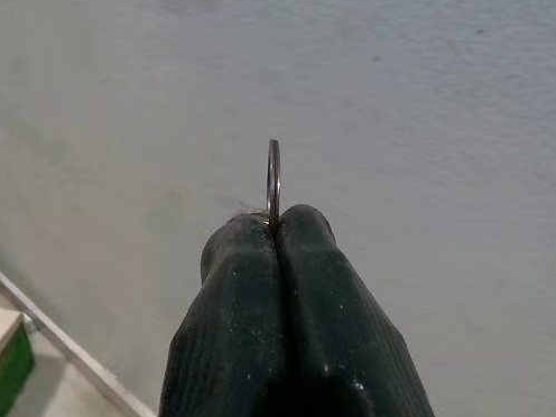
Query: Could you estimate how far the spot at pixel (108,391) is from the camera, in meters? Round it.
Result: Close to 0.88m.
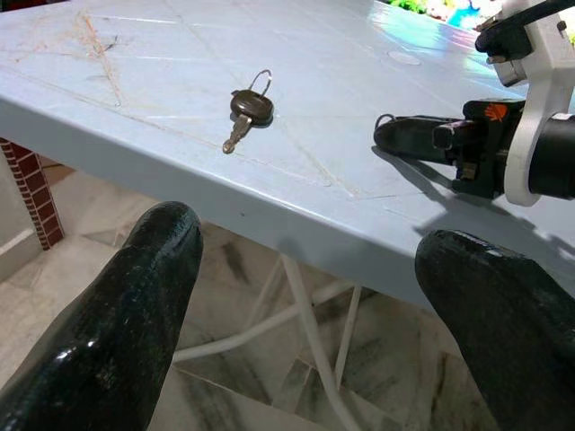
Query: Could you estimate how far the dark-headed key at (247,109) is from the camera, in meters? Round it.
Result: Close to 0.28m.
